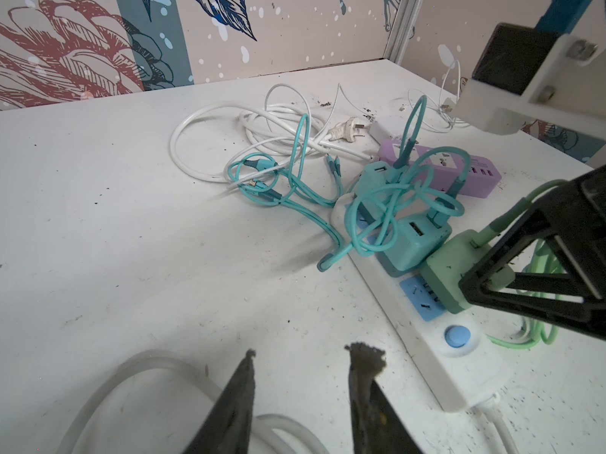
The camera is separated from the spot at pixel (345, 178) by 34.3 cm.
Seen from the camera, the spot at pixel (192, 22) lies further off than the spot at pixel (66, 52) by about 6.9 cm.
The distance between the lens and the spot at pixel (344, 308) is 22.6 cm.
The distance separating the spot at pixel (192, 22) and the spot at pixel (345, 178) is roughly 37.5 cm.
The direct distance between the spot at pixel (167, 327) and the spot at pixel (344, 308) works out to 14.2 cm.
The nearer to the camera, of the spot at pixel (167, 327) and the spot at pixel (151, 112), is the spot at pixel (167, 327).
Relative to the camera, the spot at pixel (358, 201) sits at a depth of 19.2 cm.
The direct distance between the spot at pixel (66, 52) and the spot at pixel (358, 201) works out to 47.5 cm.
